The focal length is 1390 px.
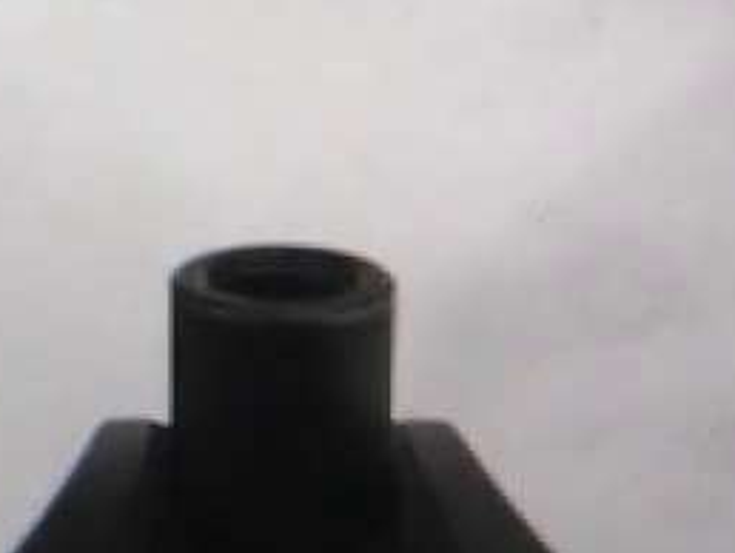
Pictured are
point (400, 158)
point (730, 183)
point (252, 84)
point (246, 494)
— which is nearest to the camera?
point (246, 494)

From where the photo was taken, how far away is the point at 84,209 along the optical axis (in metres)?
0.274

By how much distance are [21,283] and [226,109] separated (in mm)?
53

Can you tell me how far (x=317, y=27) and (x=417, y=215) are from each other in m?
0.059

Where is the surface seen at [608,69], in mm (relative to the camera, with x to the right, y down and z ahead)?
(43, -37, 253)

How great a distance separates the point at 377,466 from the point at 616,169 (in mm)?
139

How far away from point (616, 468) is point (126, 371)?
0.087 meters

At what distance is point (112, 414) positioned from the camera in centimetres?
24.1

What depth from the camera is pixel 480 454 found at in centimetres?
21.5

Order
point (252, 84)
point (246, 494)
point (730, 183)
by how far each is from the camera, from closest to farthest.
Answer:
point (246, 494) → point (730, 183) → point (252, 84)

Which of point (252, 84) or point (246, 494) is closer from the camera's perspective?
point (246, 494)

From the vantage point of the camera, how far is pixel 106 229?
26.9cm

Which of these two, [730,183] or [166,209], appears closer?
[730,183]

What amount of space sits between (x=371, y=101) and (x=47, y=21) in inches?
3.67

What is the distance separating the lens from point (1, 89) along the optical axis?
1.002 ft

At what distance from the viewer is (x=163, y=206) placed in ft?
0.877

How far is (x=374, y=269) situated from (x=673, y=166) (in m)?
0.131

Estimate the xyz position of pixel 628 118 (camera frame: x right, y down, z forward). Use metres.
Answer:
(0.045, -0.028, 0.245)

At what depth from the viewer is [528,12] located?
0.268 metres

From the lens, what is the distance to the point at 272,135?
0.270 metres

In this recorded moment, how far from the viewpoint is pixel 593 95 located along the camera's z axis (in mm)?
250

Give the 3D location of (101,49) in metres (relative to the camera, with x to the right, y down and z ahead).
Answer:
(-0.059, -0.050, 0.303)
